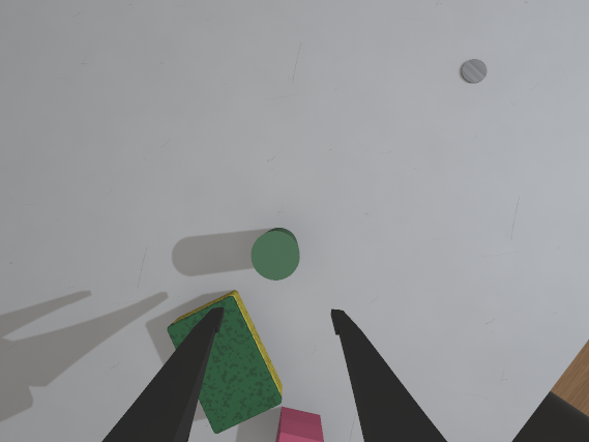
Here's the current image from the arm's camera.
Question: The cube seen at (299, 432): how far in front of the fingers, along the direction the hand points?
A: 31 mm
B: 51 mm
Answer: B

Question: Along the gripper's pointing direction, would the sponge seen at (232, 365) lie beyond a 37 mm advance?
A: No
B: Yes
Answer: B

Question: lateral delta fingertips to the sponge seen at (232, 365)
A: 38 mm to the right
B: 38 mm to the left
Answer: B

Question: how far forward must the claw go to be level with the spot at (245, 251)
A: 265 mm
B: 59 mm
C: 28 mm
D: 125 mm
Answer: D

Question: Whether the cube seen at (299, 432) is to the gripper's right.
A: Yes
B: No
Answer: A

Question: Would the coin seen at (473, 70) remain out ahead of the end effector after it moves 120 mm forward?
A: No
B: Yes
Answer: B

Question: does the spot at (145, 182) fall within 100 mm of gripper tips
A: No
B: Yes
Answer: A

